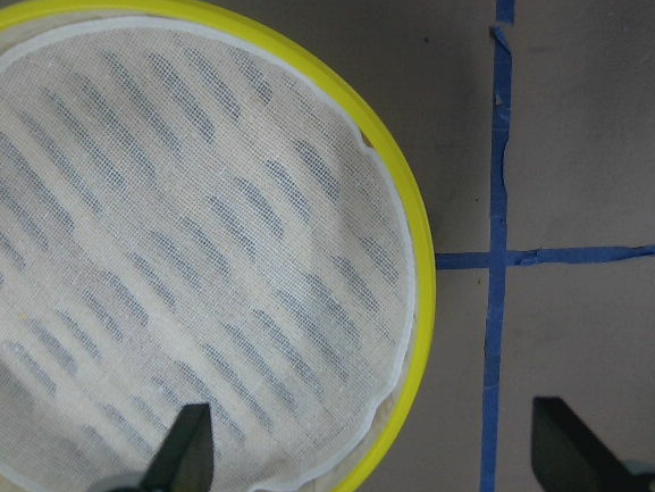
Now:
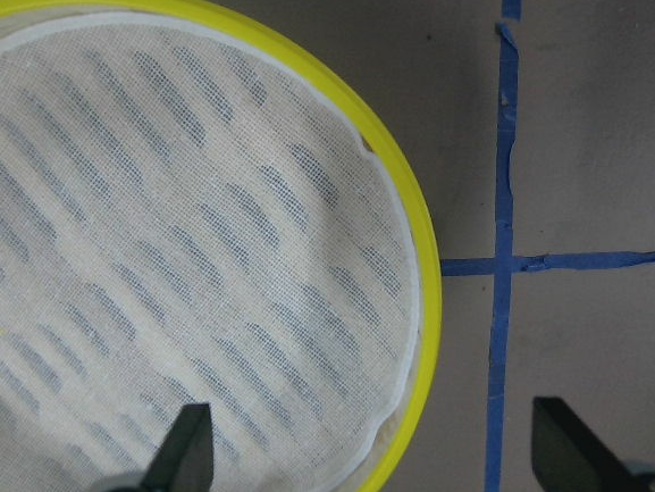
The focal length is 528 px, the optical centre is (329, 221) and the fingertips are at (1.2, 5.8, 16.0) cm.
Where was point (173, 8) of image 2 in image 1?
[184, 12]
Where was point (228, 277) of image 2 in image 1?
[235, 266]
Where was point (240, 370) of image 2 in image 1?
[246, 355]
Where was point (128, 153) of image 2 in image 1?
[142, 149]
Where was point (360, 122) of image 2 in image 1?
[360, 119]
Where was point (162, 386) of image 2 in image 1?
[173, 370]
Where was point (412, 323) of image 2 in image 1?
[408, 309]
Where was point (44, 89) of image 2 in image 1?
[64, 88]
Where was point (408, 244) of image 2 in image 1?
[404, 235]
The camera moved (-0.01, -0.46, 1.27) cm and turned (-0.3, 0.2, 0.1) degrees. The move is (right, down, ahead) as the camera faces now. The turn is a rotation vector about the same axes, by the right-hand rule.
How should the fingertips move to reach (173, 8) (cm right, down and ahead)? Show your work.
Same point in image 1: (184, 12)
Lens distortion: small, but the point shifts too little to triangulate reliably
Depth by eye ~ 16.4 cm
Right of the camera = (x - centre x) * depth / focal length = (173 - 329) * 16.4 / 528 = -4.8 cm
Down from the camera = (y - centre y) * depth / focal length = (8 - 221) * 16.4 / 528 = -6.6 cm
From the fingertips = (right, down, depth) - fingertips = (-4.8, -6.6, 16.4) - (1.2, 5.8, 16.0) = (-6.0, -12.4, 0.4) cm
Between the fingers? no
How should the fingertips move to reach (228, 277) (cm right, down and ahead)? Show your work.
Same point in image 1: (235, 266)
Lens distortion: small
Corrected for the turn = (235, 266) rotated by (0.3, -0.2, -0.1) degrees = (233, 263)
Shift in y = 263 - 277 = -14 px
Pixels from centre = 263 - 221 = 42 px
Depth = (focal length * move down - pixels from centre * move ahead) / shift = (528 * (-0.46) - 42 * 1.27) / (-14) = (-242.88 - 53.34) / (-14) = -296.22 / (-14) = 21.2 cm
Right of the camera = (x - centre x) * depth / focal length = (228 - 329) * 21.2 / 528 = -4.1 cm
Down from the camera = (y - centre y) * depth / focal length = (277 - 221) * 21.2 / 528 = 2.2 cm
From the fingertips = (right, down, depth) - fingertips = (-4.1, 2.2, 21.2) - (1.2, 5.8, 16.0) = (-5.3, -3.6, 5.2) cm
Between the fingers? no
